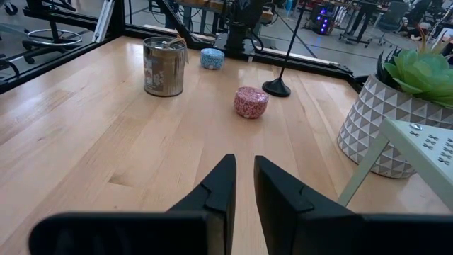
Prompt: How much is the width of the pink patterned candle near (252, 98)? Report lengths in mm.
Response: 59

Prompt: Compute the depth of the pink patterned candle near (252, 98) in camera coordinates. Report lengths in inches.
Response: 16.2

